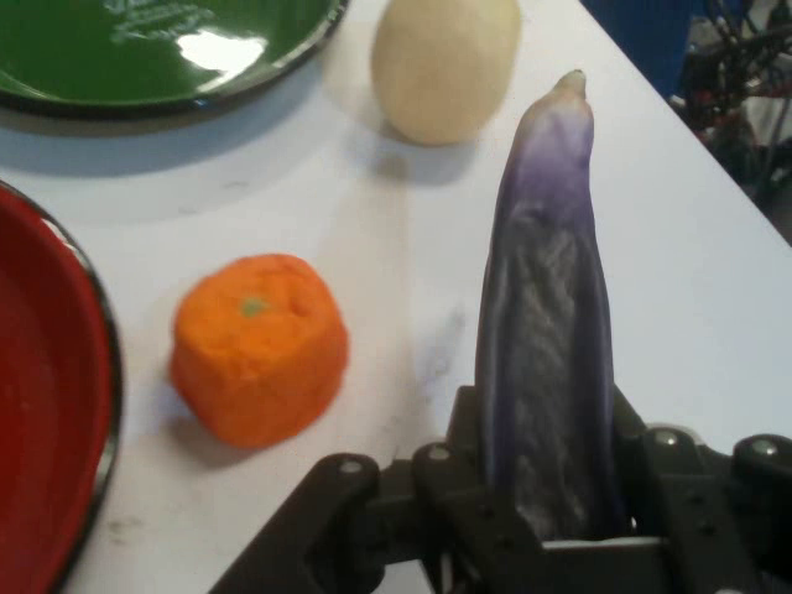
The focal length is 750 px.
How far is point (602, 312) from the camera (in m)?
0.171
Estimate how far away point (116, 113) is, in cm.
32.0
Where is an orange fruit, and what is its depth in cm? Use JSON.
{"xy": [260, 347], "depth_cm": 24.3}
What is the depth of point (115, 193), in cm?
32.9
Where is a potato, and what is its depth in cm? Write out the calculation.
Position in the image: (444, 62)
Endpoints: (370, 73), (512, 73)
Size in pixels = 512 - 370 = 142 px
Real size ≈ 6.4 cm
Distance = focal length * real size / size in pixels = 750 * 6.4 / 142 = 33.8 cm
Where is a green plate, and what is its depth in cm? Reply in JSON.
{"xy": [162, 62], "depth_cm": 37.5}
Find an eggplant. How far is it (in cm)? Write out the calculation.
Position in the image: (545, 360)
Endpoints: (481, 314), (607, 302)
Size in pixels = sqrt((607 - 481)^2 + (314 - 302)^2) = 127 px
Real size ≈ 2.9 cm
Distance = focal length * real size / size in pixels = 750 * 2.9 / 127 = 17.1 cm
